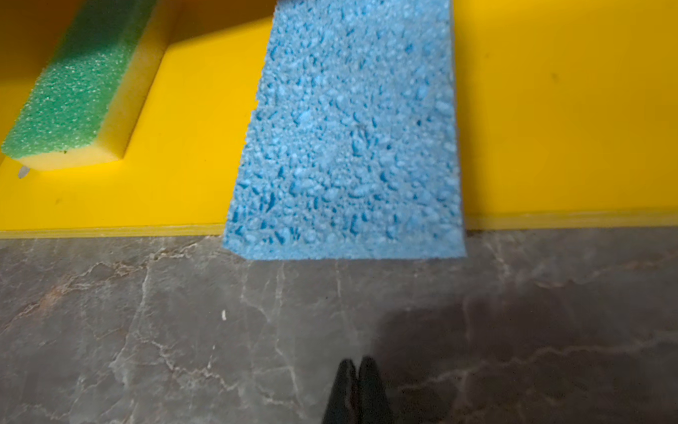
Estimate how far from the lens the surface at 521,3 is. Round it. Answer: About 12 cm.
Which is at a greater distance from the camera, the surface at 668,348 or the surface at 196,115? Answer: The surface at 196,115.
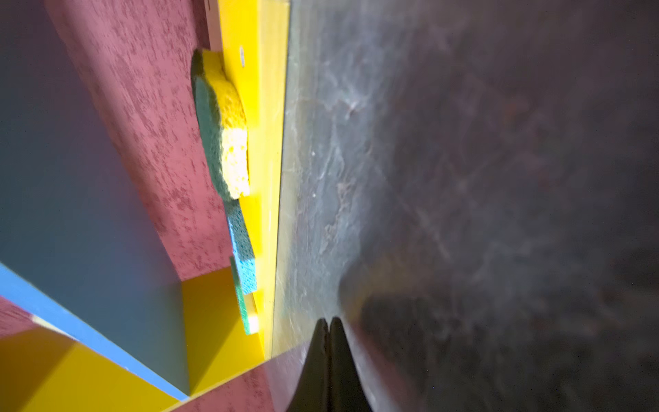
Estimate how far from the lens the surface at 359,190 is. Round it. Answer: About 7 cm.
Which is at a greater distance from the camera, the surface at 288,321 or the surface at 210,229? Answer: The surface at 210,229.
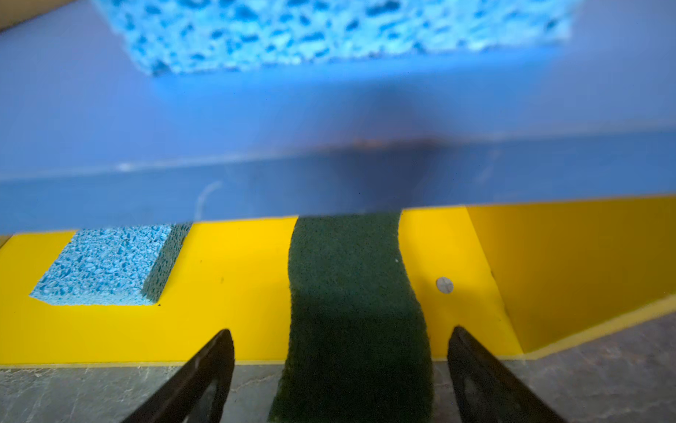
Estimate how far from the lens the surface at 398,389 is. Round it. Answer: About 11 cm.
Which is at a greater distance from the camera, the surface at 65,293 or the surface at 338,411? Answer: The surface at 65,293.
